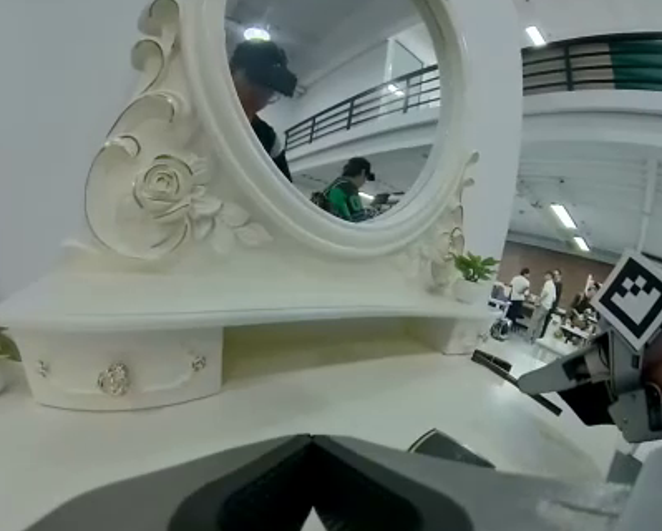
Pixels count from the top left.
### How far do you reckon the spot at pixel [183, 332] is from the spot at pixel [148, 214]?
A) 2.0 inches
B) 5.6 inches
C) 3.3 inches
B

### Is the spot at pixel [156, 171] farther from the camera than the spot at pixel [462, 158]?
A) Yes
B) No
B

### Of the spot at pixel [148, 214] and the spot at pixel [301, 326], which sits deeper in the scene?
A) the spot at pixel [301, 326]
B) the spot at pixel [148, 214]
A

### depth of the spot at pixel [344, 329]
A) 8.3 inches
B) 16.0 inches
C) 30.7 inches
B

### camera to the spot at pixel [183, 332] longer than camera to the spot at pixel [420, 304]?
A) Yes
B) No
B

